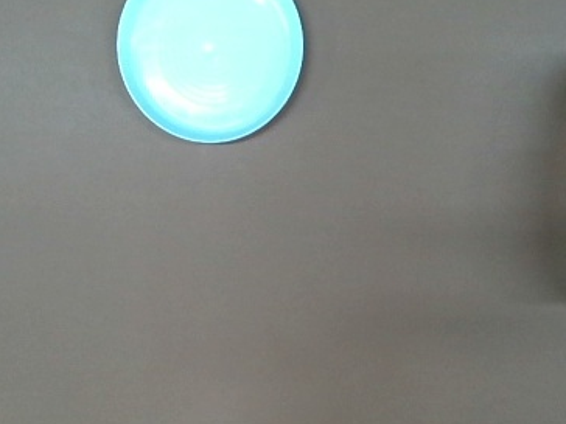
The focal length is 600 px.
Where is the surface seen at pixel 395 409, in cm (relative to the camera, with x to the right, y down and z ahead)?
(12.7, 22.3, 66.4)

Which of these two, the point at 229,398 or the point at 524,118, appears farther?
the point at 229,398

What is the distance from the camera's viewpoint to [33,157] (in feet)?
2.114

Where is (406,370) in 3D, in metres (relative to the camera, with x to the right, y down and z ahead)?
(0.137, 0.176, 0.659)

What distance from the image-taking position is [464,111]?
628 mm

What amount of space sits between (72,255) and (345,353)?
0.320 metres

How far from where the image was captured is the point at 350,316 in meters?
0.654

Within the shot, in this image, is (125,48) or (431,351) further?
(431,351)

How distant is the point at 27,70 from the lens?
25.00 inches

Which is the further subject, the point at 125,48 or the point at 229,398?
the point at 229,398

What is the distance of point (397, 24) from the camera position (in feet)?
2.036

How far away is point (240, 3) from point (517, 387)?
50.4cm

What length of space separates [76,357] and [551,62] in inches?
23.39

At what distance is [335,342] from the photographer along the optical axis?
2.158ft

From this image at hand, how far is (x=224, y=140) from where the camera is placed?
0.619 metres

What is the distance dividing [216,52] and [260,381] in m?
0.356

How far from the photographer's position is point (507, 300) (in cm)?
64.7

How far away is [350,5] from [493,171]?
22.3cm

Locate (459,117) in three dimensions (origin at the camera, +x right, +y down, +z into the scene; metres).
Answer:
(0.180, -0.096, 0.629)

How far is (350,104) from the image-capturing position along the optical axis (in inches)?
24.81

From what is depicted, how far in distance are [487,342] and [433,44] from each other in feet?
1.051
